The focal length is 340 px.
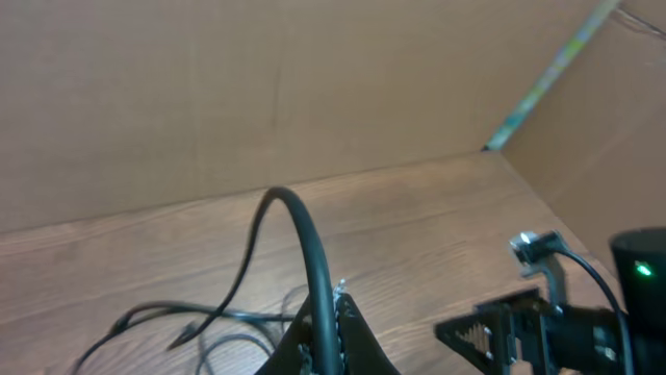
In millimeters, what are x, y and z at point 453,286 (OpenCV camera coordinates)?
(251, 209, 713)

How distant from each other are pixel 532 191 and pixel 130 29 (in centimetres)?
103.1

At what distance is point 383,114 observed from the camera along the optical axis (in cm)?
74.7

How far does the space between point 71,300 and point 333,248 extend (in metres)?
0.461

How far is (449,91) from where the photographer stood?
30.54 inches

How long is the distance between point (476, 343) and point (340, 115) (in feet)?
1.635

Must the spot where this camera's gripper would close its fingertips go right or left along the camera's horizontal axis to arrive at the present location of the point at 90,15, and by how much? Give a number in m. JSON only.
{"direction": "left", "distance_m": 0.295}

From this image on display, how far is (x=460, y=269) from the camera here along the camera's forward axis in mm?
747

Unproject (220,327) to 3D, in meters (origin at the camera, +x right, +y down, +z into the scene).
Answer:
(-0.191, 0.234, 0.564)

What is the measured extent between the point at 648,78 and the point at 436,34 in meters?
0.485

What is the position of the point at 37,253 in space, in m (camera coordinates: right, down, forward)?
(-0.512, 0.113, 0.578)

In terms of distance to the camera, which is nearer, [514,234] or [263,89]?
[263,89]

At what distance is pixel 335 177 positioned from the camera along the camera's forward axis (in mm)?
846

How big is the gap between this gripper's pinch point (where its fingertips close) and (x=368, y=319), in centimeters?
57.8

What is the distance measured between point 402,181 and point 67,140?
700 mm

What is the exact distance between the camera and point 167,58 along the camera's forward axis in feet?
1.576

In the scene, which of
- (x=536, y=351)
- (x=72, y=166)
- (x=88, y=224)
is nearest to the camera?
(x=536, y=351)

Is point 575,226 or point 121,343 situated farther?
point 575,226

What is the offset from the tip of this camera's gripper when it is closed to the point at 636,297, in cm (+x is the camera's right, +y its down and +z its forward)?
(23.8, 5.2, 16.7)

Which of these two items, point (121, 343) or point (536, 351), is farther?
point (121, 343)

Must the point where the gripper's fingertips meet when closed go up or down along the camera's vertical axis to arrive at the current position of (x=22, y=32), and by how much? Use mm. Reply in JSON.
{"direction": "up", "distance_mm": 216}

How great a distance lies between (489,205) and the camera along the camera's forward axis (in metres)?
0.903

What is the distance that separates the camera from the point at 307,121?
2.216ft

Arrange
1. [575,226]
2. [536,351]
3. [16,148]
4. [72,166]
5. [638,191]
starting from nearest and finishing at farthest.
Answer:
[536,351] < [16,148] < [72,166] < [638,191] < [575,226]

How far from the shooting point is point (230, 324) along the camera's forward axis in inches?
22.48

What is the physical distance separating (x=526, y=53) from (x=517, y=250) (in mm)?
635

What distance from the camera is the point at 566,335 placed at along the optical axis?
299mm
